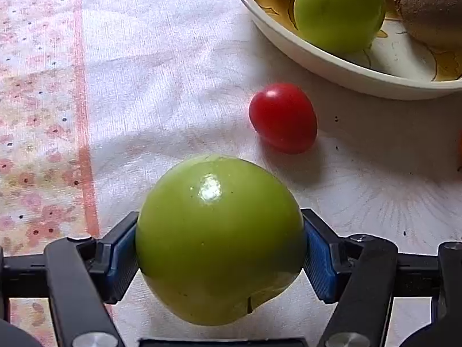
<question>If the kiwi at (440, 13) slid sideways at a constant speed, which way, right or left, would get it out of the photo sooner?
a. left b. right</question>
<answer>b. right</answer>
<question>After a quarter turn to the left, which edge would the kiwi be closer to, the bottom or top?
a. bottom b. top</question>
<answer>b. top</answer>
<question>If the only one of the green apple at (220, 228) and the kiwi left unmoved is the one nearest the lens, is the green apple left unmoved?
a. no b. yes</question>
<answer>b. yes</answer>
